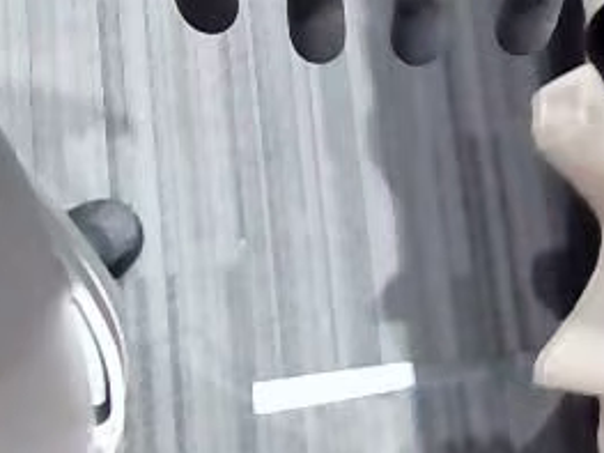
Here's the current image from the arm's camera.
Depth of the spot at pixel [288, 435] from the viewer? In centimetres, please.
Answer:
Roughly 60.1 centimetres.
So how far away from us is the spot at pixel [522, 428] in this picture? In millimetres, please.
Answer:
Roughly 621 millimetres.
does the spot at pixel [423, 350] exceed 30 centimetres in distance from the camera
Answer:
Yes.
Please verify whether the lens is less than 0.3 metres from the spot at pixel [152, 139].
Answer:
No.
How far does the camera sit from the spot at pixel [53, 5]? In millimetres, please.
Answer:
Roughly 597 millimetres.
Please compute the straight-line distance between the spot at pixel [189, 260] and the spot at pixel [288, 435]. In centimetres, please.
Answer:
Roughly 16.2 centimetres.
